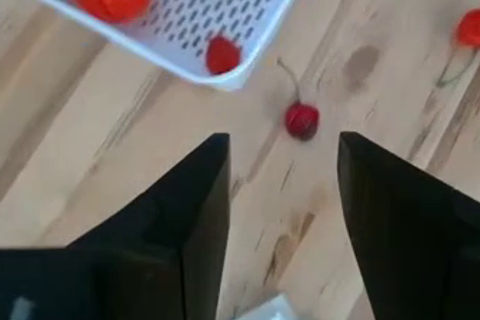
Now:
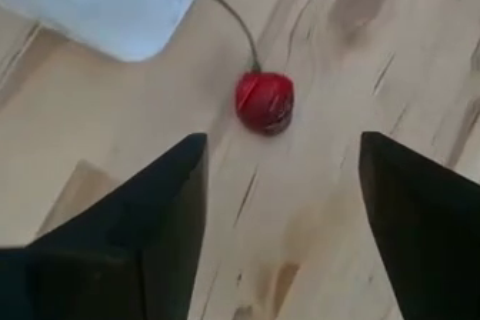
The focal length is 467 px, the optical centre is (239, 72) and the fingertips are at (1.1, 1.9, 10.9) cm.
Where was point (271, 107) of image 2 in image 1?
[306, 124]
